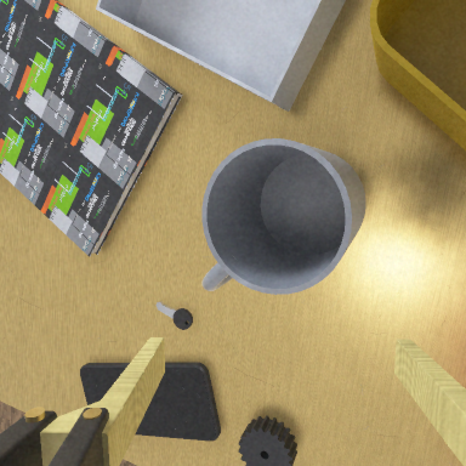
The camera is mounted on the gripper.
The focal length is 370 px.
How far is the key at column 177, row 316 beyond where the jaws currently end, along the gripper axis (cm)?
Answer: 16.8
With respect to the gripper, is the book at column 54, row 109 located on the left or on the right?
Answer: left
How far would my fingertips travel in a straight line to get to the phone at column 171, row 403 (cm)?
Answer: 22.9
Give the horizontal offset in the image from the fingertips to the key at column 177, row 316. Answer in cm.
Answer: 7.8 left
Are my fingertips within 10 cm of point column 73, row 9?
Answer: No
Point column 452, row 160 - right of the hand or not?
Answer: Yes
